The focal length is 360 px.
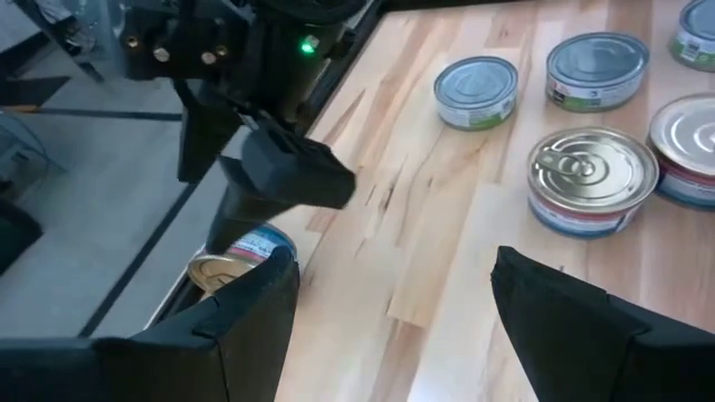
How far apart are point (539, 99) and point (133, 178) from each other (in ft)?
7.686

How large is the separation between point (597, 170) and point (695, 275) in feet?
0.310

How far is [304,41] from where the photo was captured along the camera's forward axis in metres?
0.192

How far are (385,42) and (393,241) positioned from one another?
34.6 cm

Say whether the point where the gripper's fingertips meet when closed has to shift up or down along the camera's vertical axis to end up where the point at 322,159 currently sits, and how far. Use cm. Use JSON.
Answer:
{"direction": "up", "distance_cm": 4.1}

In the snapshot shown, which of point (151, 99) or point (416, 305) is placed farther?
point (151, 99)

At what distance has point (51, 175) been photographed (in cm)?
246.2

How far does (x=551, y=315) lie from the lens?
7.7 cm

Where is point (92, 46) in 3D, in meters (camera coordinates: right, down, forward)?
(-2.288, -1.346, 3.046)

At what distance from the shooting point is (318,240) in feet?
1.188

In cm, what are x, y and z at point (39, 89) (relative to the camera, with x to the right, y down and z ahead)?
(-301.9, -107.7, 336.5)

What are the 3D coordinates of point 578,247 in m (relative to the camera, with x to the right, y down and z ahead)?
(0.171, 0.034, 0.282)

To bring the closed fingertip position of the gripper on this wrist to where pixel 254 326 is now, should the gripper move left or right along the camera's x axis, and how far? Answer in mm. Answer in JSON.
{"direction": "left", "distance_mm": 31}

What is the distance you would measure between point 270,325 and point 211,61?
0.457 feet

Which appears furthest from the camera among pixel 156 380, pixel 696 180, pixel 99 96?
pixel 99 96

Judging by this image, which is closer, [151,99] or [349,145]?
[349,145]

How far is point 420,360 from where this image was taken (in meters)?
0.268

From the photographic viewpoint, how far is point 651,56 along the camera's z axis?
0.373 metres

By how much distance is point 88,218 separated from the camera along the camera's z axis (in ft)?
6.680

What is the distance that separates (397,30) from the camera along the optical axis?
55.4 centimetres

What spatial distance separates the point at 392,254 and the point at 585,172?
167 millimetres

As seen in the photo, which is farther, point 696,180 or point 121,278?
point 121,278

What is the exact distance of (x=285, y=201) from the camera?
166 millimetres

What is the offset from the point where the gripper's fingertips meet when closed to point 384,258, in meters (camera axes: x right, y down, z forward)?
(0.012, 0.030, 0.218)

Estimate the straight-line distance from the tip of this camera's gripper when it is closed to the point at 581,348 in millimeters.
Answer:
53

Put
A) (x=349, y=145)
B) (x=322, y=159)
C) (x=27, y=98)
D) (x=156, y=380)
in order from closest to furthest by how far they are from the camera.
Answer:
(x=156, y=380)
(x=322, y=159)
(x=349, y=145)
(x=27, y=98)

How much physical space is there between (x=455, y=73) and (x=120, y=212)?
2.137 meters
